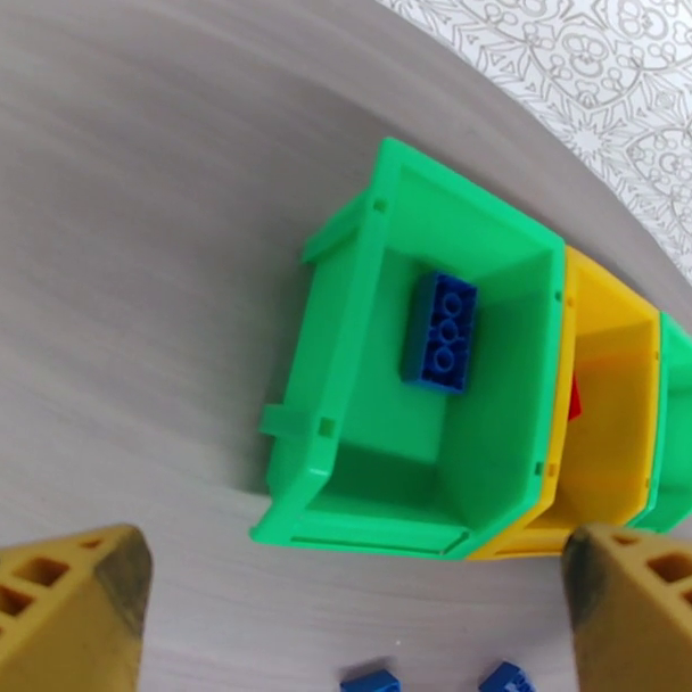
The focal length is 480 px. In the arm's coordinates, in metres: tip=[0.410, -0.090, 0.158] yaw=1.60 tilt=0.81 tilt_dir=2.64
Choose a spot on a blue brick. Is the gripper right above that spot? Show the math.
Blue brick: pixel (442, 334)
Going straight down, the gripper lands at: (208, 481)
Offset right in the picture ≈ 0.122 m
Offset up in the picture ≈ 0.079 m
Picture right, in the arm's axes = (cos(yaw), sin(yaw)) = (cos(1.60), sin(1.60)) = (-0.029, 1.000)
Picture up, in the arm's axes = (-sin(yaw), cos(yaw)) = (-1.000, -0.029)
Move = offset right × picture right + offset up × picture up = 0.122 × (-0.029, 1.000) + 0.079 × (-1.000, -0.029) = (-0.083, 0.120) m
Target = tip + move = (0.410, -0.090) + (-0.083, 0.120) = (0.327, 0.030) m
Length of the move = √((-0.083)² + 0.120²) = 0.146 m
Lined up (within 0.02 m)? 0.146 ≥ 0.02, so no
